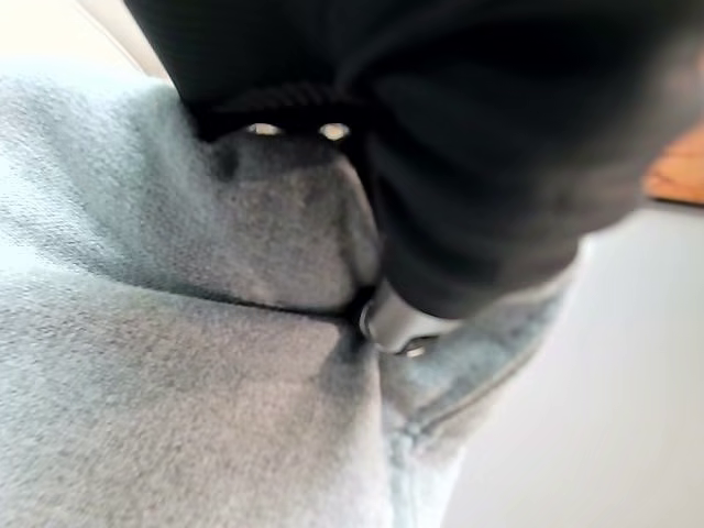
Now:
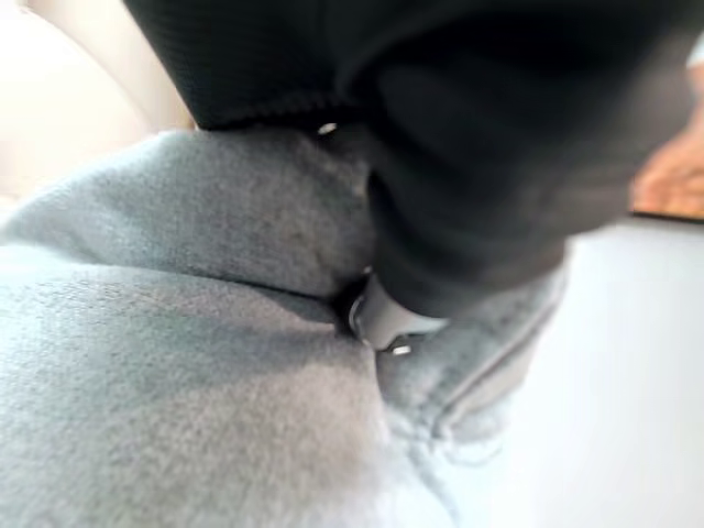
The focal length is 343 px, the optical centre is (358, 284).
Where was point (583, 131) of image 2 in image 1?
on the gripper
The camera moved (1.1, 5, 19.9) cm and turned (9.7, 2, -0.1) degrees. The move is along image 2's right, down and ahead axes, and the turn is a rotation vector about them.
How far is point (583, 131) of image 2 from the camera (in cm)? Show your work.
Match in image 1: it moves with the camera, so can't triangulate
Estimated depth ≈ 5.1 cm
